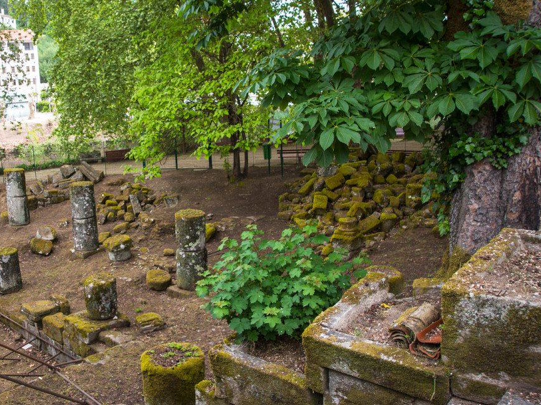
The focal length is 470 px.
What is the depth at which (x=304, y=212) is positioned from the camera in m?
12.1

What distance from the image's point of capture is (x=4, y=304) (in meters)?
9.98

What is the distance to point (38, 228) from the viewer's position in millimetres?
14157

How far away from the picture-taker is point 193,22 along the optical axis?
41.4ft

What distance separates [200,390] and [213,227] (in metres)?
7.86

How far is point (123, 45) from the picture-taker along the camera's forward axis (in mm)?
13563

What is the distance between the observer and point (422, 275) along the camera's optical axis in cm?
808

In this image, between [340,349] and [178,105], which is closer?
[340,349]

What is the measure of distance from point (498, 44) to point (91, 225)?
1071 cm

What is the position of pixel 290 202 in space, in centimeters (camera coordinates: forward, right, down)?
(1348, 59, -1)

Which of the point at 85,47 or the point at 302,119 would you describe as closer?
the point at 302,119

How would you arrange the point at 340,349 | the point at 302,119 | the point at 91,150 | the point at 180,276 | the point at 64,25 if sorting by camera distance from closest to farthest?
the point at 340,349, the point at 302,119, the point at 180,276, the point at 64,25, the point at 91,150

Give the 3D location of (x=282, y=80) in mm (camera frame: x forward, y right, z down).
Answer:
(5095, 134, -1334)

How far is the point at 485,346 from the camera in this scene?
3096mm

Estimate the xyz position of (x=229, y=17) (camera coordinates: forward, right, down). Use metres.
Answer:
(7.39, -0.65, -2.95)

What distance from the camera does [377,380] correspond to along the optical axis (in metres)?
3.51

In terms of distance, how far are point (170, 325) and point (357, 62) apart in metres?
5.43

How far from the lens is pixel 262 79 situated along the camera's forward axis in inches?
212

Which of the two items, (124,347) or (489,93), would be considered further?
(124,347)

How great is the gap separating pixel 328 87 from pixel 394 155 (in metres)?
8.39

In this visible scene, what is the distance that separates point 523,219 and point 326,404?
10.8 feet

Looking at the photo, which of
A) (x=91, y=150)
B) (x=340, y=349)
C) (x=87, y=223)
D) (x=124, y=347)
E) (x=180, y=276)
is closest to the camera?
(x=340, y=349)

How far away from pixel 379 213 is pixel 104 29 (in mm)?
9794
